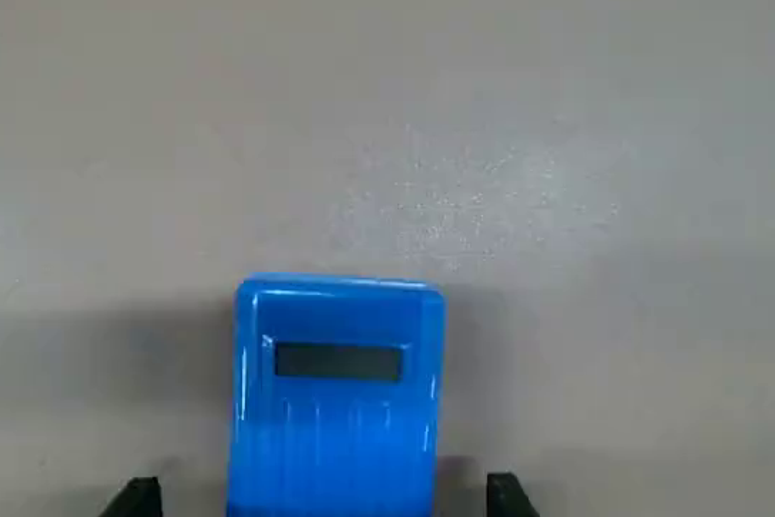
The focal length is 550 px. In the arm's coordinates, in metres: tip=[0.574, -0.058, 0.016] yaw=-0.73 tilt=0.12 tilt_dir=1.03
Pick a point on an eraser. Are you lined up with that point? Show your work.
Eraser: pixel (335, 455)
Where the gripper would land: (329, 479)
Gap right in the picture ≈ 0.004 m
Gap up in the picture ≈ 0.014 m
Picture right, in the arm's axes = (cos(yaw), sin(yaw)) = (cos(-0.73), sin(-0.73)) = (0.745, -0.667)
Picture up, in the arm's axes = (-sin(yaw), cos(yaw)) = (0.667, 0.745)
Move = gap right · picture right + gap up · picture up = 0.004 · (0.745, -0.667) + 0.014 · (0.667, 0.745) = (0.012, 0.008) m
Goal = tip + move = (0.574, -0.058) + (0.012, 0.008) = (0.586, -0.050) m
Distance to move = √(0.012² + 0.008²) = 0.014 m
Lined up (within 0.02 m)? 0.014 < 0.02, so yes
